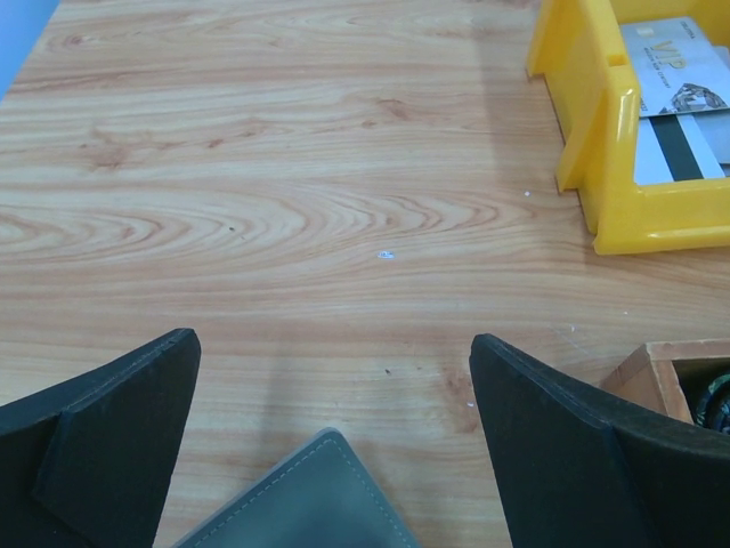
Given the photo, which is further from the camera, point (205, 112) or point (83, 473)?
point (205, 112)

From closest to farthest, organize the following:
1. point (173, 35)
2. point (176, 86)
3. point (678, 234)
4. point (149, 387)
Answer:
point (149, 387) → point (678, 234) → point (176, 86) → point (173, 35)

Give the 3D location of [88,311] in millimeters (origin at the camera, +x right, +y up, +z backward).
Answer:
(-145, -19, -246)

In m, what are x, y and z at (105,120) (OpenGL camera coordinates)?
(-0.176, 0.104, -0.321)

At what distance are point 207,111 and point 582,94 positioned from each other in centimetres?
22.1

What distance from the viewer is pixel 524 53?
1.058 feet

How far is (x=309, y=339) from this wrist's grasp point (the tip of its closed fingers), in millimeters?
84

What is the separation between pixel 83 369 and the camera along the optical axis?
23.0cm

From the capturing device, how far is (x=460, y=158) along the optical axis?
281 mm

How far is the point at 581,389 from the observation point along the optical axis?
10.1 cm

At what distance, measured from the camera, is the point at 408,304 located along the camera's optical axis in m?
0.237

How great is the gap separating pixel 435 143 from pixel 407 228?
2.44 inches

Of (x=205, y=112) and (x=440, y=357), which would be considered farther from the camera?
(x=205, y=112)

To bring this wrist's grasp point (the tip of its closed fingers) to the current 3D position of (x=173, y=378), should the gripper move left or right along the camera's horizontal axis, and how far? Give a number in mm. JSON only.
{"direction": "left", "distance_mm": 41}

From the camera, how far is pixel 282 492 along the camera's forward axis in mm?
195

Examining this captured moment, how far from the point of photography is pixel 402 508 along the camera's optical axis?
19.2cm

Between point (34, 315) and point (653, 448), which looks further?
point (34, 315)

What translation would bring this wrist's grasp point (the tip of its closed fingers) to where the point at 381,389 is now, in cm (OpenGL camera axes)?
(1.8, -3.1, -6.8)

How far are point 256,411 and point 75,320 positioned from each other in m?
0.112

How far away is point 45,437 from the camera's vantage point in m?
0.073

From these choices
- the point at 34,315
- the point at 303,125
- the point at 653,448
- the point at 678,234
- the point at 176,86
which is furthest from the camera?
the point at 176,86

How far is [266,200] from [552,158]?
0.159 m

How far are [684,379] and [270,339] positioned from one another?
0.164 metres

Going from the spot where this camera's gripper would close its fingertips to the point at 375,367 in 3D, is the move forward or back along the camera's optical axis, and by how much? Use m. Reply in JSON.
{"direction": "forward", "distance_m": 0.073}

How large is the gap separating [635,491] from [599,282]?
0.182 metres

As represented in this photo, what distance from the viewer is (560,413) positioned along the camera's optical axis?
9.3 centimetres

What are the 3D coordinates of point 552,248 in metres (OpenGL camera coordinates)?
(0.091, 0.012, -0.248)
